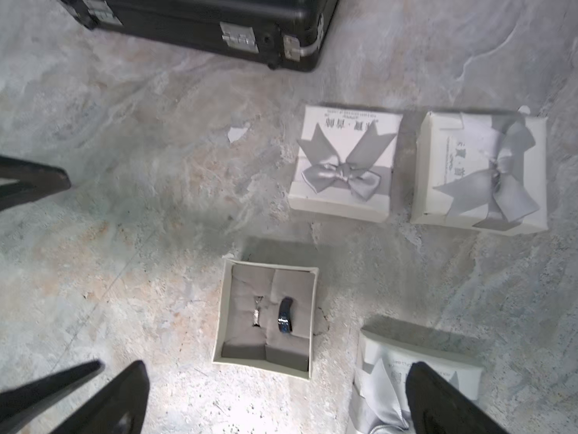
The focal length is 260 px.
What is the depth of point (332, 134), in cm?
20.2
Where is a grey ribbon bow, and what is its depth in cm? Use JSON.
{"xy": [353, 171], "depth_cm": 19.2}
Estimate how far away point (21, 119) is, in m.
0.318
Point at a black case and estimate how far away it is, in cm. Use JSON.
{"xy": [273, 33], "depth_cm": 21.7}
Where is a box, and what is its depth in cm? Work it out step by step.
Position in the image: (263, 348)
Edges: (219, 314), (312, 323)
Size in the image = √((312 − 219)² + (323 − 314)²) = 93 px
Actual size ≈ 7.9 cm
Depth = focal length × actual size ÷ size in the image = 260 × 7.9 ÷ 93 = 22.1 cm
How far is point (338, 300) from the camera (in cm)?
21.7
